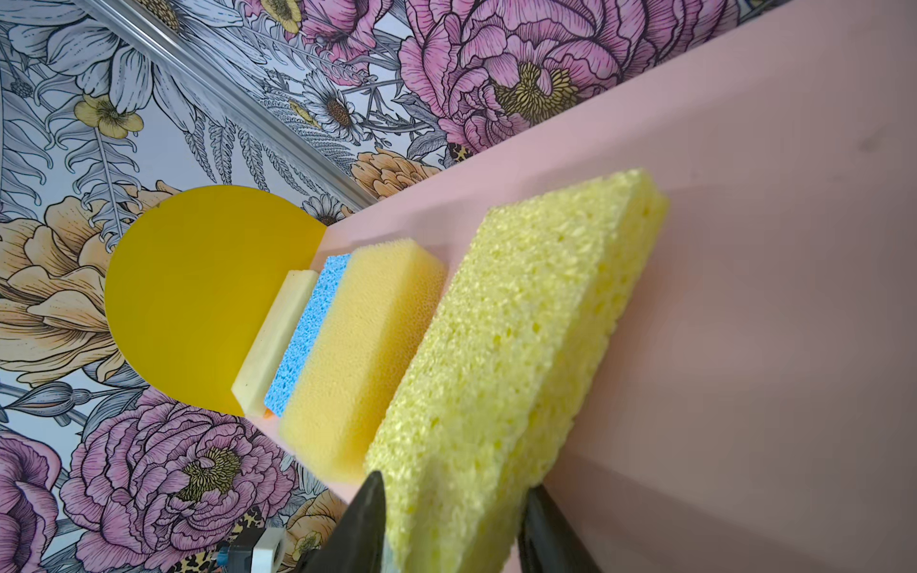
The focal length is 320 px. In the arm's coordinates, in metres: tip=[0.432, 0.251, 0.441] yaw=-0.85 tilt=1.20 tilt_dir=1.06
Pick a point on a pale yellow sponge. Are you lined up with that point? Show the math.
Pale yellow sponge: pixel (498, 376)
Spot straight below the gripper: (446, 487)
Error right in the picture ≈ 0.026 m
Error up in the picture ≈ 0.022 m
Picture right, in the arm's axes = (cos(yaw), sin(yaw)) = (cos(-0.85), sin(-0.85)) = (0.660, -0.751)
Picture up, in the arm's axes = (-sin(yaw), cos(yaw)) = (0.751, 0.660)
Move = error right · picture right + error up · picture up = 0.026 · (0.660, -0.751) + 0.022 · (0.751, 0.660) = (0.034, -0.005) m
Target = tip + move = (0.432, 0.251) + (0.034, -0.005) = (0.466, 0.246) m
Length of the move = √(0.034² + (-0.005)²) = 0.034 m
Lined up (within 0.02 m)? 0.034 ≥ 0.02, so no
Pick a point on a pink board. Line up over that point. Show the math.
Pink board: pixel (740, 454)
Spot straight below the gripper: (446, 487)
Error right in the picture ≈ 0.070 m
Error up in the picture ≈ 0.002 m
Picture right, in the arm's axes = (cos(yaw), sin(yaw)) = (cos(-0.85), sin(-0.85)) = (0.660, -0.751)
Picture up, in the arm's axes = (-sin(yaw), cos(yaw)) = (0.751, 0.660)
Move = error right · picture right + error up · picture up = 0.070 · (0.660, -0.751) + 0.002 · (0.751, 0.660) = (0.048, -0.051) m
Target = tip + move = (0.432, 0.251) + (0.048, -0.051) = (0.480, 0.200) m
Length of the move = √(0.048² + (-0.051)²) = 0.070 m
Lined up to begin with (within 0.02 m)? 0.070 ≥ 0.02, so no
